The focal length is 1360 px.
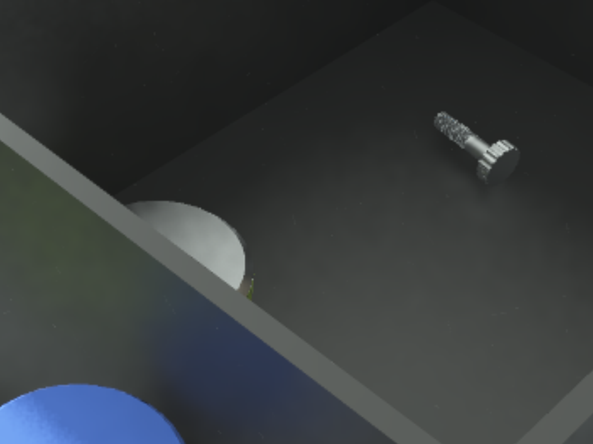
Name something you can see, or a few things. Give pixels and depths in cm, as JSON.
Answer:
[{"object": "bolt", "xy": [489, 157], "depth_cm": 69.6}]

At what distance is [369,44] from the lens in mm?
791

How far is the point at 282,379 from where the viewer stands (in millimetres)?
400

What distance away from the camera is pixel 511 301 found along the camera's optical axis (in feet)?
2.138

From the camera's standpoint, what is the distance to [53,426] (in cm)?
44.3

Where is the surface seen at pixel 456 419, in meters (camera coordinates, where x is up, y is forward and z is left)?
(-0.086, 0.597, -0.069)

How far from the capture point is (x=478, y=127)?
74.4cm

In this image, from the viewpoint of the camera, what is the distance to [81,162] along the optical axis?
2.114ft

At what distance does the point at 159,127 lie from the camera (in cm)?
67.9

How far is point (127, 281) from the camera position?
1.432 ft
